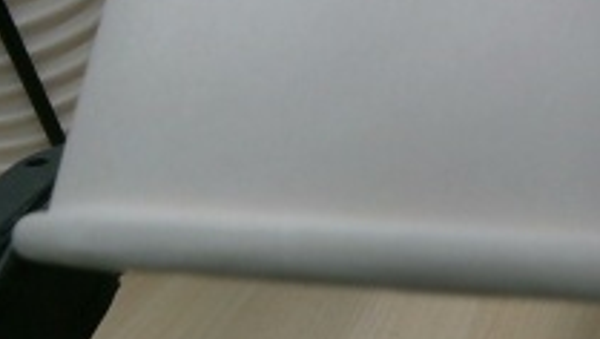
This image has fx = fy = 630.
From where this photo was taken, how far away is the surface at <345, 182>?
approx. 61 millimeters
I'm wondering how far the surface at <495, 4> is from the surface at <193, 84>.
approx. 33 millimeters
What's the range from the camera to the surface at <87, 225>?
approx. 65 millimeters
